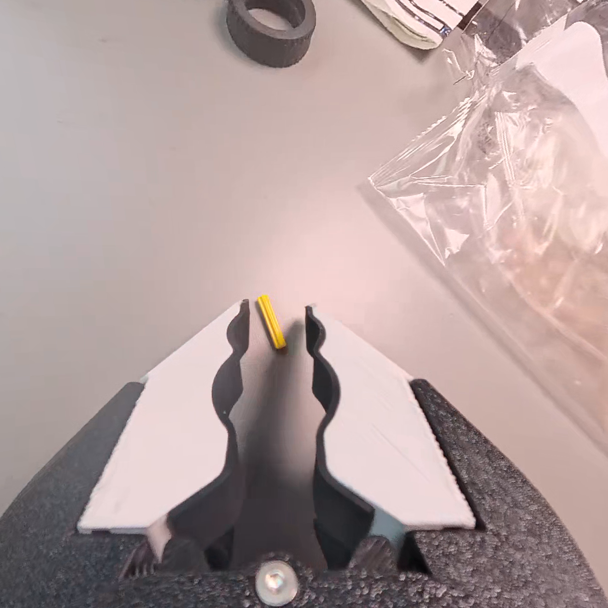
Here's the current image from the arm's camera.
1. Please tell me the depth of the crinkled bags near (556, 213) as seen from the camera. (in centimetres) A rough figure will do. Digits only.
20
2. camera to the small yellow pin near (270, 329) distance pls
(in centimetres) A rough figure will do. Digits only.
15
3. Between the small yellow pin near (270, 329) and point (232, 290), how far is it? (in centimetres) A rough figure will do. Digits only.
2
